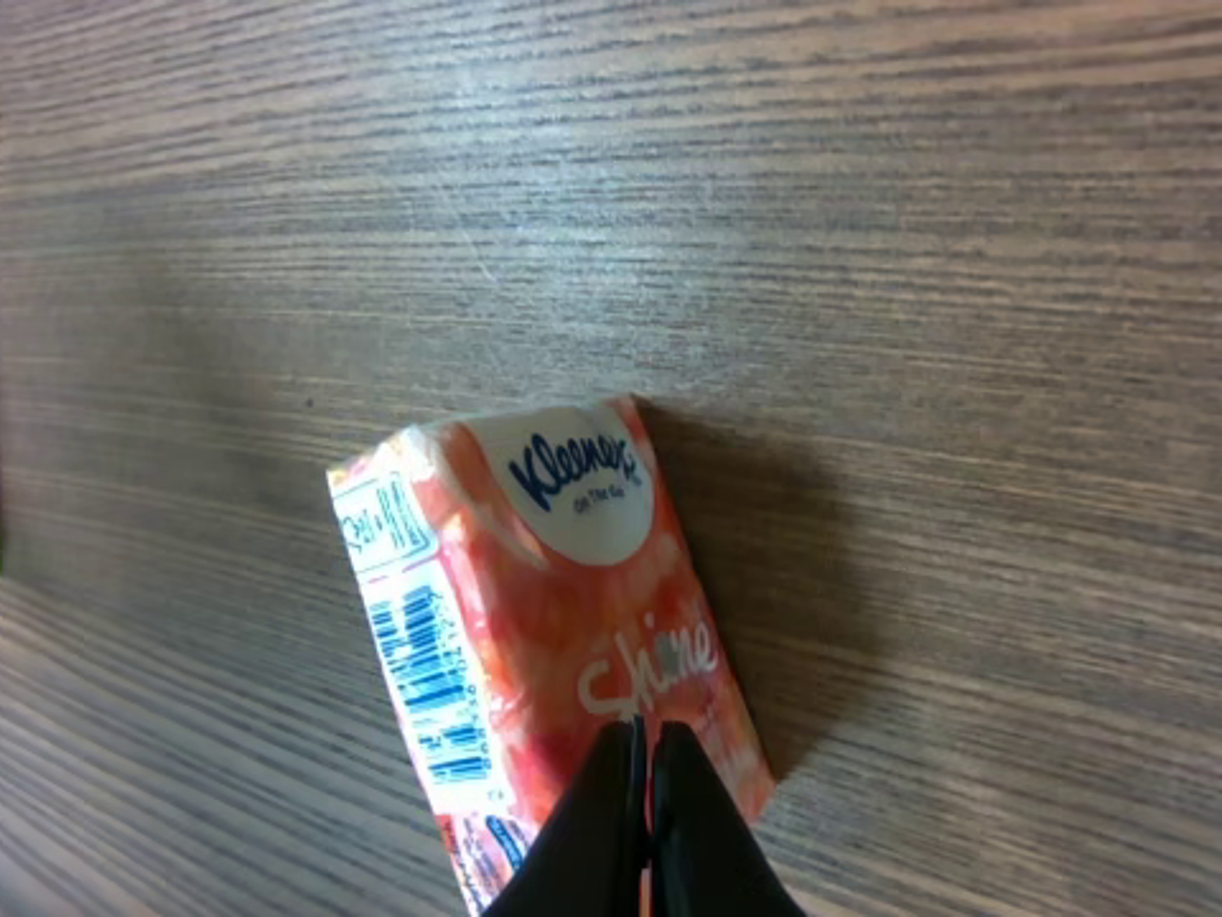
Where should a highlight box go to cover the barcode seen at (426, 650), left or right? left
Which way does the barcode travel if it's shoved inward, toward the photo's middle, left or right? right
